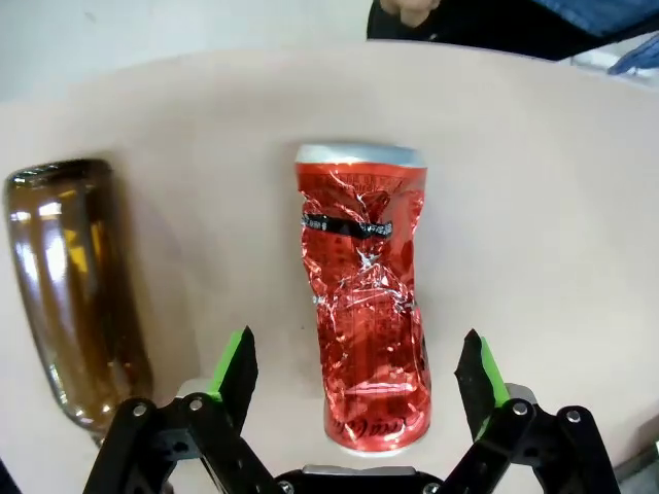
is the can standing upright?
no, lying on its side
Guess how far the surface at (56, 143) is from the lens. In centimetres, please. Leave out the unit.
13.2
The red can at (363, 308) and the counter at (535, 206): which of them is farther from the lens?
counter
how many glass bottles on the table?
There's one glass bottle.
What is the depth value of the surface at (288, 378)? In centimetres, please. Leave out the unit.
17.1
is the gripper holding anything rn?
no, it's open and empty
